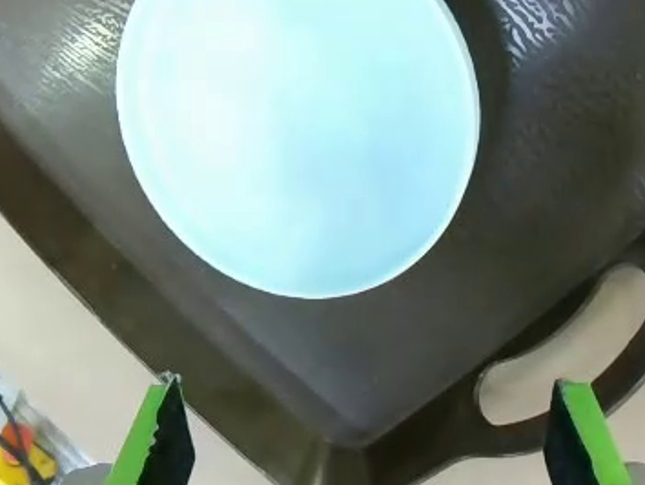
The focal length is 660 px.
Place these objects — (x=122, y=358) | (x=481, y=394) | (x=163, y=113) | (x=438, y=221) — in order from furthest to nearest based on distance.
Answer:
(x=122, y=358)
(x=481, y=394)
(x=163, y=113)
(x=438, y=221)

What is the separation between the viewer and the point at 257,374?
0.307m

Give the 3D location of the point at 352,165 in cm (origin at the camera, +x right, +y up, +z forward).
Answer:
(0.8, 2.1, 18.3)

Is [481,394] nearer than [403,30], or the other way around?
[403,30]

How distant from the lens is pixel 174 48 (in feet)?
0.617

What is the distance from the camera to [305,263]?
200 mm

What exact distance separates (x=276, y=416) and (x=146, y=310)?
7.8cm

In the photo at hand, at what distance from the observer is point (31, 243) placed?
297 mm

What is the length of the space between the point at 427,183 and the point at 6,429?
0.639 m

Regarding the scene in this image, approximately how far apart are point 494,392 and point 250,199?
12.7cm

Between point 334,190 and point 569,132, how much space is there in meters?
0.082

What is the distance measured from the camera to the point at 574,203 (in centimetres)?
21.4

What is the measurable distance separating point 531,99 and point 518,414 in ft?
0.417

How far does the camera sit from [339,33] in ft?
0.556

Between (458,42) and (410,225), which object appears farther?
(410,225)

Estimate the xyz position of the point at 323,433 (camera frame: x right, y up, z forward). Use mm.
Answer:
(0, -90, 305)

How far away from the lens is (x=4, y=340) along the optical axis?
39.4cm

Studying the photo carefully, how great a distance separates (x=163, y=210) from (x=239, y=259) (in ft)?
0.100

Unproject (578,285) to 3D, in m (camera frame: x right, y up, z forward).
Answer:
(0.091, -0.016, 0.225)

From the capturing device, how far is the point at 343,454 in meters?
0.300

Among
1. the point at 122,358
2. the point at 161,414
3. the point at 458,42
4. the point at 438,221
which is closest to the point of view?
the point at 161,414

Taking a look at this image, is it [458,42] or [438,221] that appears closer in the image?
[458,42]

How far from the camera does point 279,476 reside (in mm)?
293
